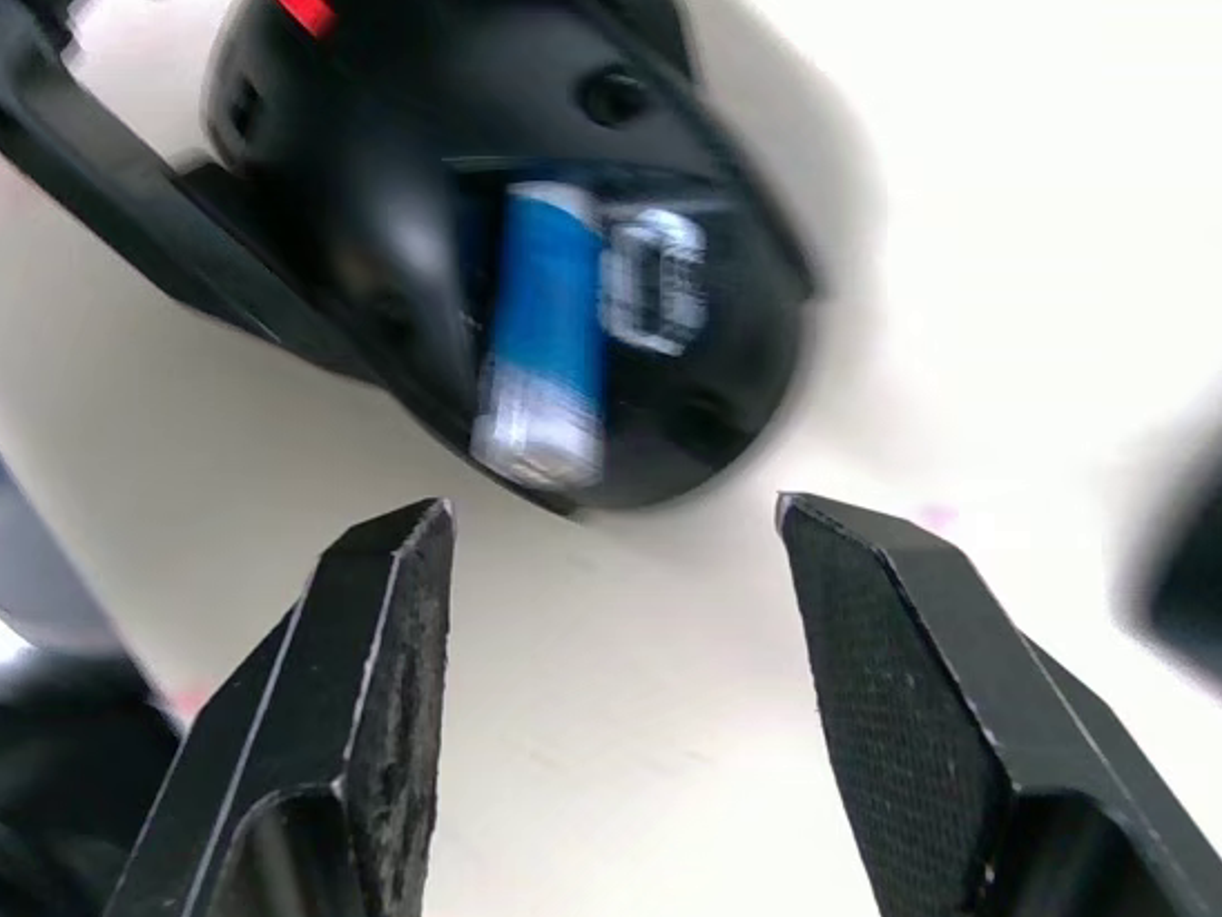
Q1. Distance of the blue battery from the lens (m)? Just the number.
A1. 0.115

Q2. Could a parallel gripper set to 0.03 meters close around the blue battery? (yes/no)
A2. yes

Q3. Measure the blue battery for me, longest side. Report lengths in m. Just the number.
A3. 0.042

